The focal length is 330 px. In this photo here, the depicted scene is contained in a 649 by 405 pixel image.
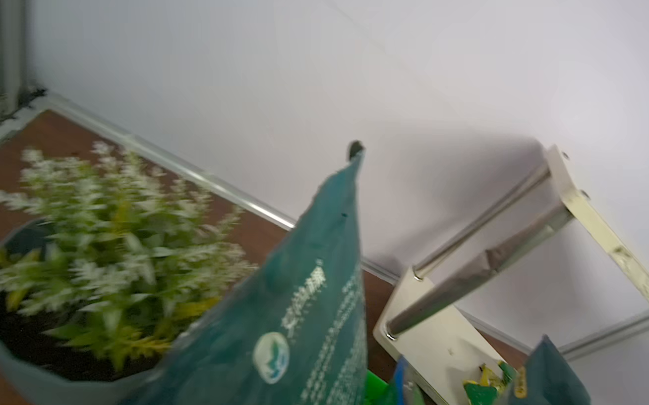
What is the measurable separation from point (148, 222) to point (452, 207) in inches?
17.63

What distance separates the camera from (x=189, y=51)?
0.447m

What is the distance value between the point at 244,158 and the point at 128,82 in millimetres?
165

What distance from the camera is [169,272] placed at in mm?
211

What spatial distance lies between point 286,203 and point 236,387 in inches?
18.33

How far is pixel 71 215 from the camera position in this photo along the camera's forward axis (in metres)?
0.209

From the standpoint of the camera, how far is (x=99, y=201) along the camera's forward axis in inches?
8.27

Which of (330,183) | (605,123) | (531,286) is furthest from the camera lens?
(531,286)

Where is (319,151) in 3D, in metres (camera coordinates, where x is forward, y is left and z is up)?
(0.505, 0.005, 0.066)

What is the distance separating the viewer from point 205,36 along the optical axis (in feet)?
1.428

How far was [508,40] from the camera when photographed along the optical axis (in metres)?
0.396

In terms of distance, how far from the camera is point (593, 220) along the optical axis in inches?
11.08

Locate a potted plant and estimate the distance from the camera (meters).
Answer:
[84, 263], 0.195 meters

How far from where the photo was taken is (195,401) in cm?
9.1

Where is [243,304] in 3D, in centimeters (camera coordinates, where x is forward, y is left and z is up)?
(10.9, 2.6, -3.2)

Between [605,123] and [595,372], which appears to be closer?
[605,123]

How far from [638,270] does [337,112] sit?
36.9 centimetres

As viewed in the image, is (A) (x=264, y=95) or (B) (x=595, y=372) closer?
(A) (x=264, y=95)
